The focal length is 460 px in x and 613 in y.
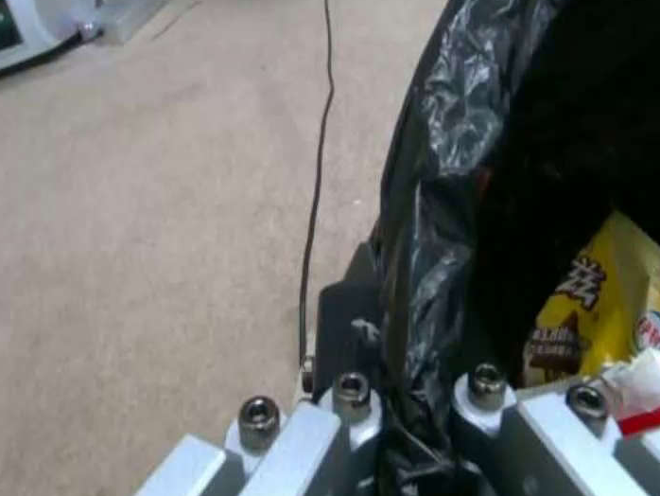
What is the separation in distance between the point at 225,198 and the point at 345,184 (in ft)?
0.608

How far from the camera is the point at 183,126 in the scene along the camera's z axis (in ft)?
2.852

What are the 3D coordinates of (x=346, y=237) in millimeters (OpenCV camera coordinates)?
(22, -11, 626)

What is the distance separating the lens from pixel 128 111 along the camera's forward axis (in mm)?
935

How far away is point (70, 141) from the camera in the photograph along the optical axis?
88.0 cm

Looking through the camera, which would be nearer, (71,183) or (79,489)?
(79,489)

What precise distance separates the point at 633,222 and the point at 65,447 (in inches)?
20.09

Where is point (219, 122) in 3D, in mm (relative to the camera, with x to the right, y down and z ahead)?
(-206, -176, 865)

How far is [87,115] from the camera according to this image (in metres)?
0.941

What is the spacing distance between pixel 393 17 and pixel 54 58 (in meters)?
0.846

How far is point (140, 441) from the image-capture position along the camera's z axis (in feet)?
1.505

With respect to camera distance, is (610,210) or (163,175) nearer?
(610,210)

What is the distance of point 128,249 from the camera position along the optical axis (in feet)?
2.160

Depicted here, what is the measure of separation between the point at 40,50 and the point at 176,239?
2.473 ft

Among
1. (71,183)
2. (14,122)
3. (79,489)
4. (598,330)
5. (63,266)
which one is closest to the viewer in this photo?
(598,330)

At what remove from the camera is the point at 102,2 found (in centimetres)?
125.5

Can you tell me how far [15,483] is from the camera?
1.463 feet

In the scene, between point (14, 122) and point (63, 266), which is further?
point (14, 122)

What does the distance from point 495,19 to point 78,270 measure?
0.655m

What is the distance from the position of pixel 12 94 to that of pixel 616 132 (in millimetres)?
1220

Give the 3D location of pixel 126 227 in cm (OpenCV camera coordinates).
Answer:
(-30.7, -2.3, 69.2)

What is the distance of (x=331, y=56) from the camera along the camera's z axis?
99.4 centimetres

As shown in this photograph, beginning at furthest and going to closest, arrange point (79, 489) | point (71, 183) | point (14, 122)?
point (14, 122), point (71, 183), point (79, 489)
